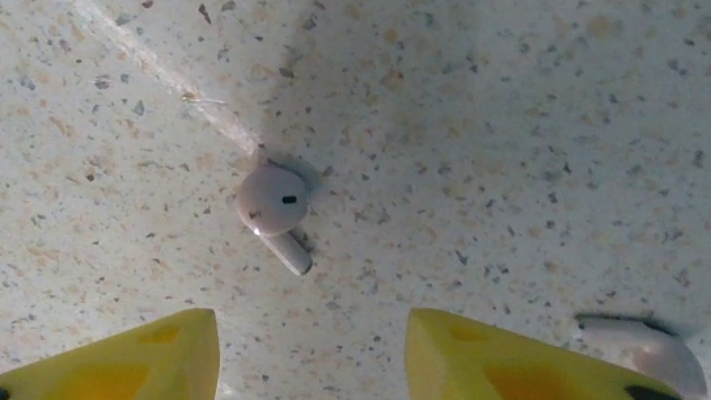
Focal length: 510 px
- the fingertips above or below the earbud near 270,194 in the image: below
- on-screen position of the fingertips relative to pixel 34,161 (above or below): below
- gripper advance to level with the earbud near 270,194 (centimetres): 3.2
